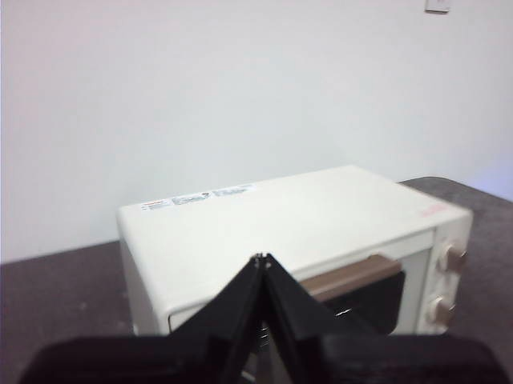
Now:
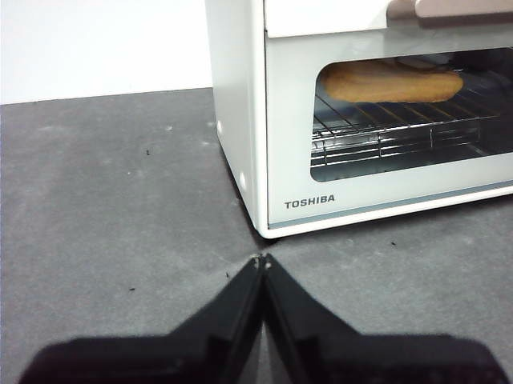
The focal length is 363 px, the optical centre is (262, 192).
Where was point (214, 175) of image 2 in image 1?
hidden
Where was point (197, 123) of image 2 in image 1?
[111, 296]
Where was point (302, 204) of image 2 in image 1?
out of view
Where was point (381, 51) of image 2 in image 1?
hidden
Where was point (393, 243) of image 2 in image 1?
out of view
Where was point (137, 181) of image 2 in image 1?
out of view
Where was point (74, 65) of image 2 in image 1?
out of view
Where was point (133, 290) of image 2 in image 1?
out of view
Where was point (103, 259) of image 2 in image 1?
out of view
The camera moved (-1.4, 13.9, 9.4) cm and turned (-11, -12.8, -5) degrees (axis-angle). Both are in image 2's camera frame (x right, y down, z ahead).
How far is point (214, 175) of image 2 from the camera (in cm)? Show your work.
In image 1: hidden, so can't triangulate
Estimated depth ≈ 42.3 cm
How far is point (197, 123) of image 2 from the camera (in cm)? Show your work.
In image 1: (111, 296)
Lens distortion: small
Corrected for the turn = (111, 296) rotated by (11, 12.8, 5) degrees = (198, 211)
Shift in y = 211 - 123 = 88 px
Pixels from centre = 211 - 192 = 19 px
Depth = (focal length · move down - pixels from centre · move ahead) / shift = (363 · 13.9 - 19 · 9.4) / 88 = (5045.7 - 178.6) / 88 = 4867.1 / 88 = 55.3 cm
